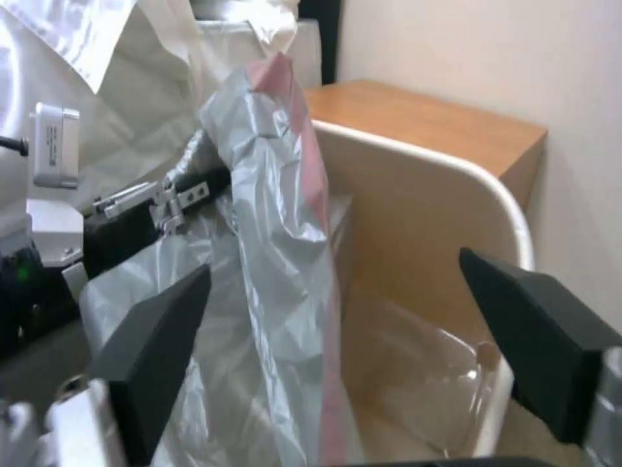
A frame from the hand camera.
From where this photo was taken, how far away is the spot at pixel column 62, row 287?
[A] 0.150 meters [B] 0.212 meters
[B] 0.212 meters

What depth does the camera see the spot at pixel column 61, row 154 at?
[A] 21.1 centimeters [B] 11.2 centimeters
[A] 21.1 centimeters

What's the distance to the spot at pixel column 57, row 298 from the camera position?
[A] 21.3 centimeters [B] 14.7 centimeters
[A] 21.3 centimeters

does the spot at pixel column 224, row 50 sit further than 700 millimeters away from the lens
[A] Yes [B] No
[B] No

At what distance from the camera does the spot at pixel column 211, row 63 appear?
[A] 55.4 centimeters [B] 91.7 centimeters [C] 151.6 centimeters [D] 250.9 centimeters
[A] 55.4 centimeters

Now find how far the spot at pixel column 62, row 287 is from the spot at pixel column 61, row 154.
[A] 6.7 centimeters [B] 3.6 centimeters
[A] 6.7 centimeters

